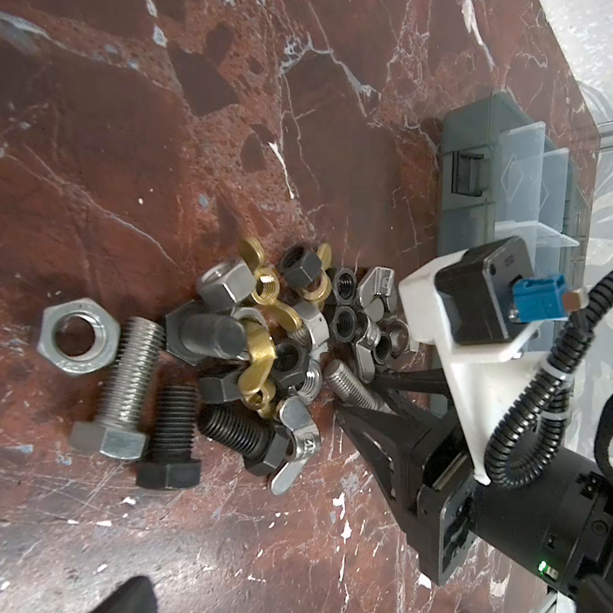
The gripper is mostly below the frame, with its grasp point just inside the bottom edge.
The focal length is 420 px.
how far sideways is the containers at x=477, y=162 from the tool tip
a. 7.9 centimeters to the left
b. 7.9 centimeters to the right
b
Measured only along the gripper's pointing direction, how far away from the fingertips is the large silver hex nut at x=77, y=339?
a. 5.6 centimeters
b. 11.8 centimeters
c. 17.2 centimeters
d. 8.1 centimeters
d
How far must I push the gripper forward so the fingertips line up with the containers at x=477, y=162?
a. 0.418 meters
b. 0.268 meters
b
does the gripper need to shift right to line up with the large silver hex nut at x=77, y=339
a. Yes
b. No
b
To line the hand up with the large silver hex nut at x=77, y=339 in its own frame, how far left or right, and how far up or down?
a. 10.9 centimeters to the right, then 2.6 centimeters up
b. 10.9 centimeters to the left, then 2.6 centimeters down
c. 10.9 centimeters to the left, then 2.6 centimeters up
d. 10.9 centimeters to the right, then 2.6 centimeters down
c
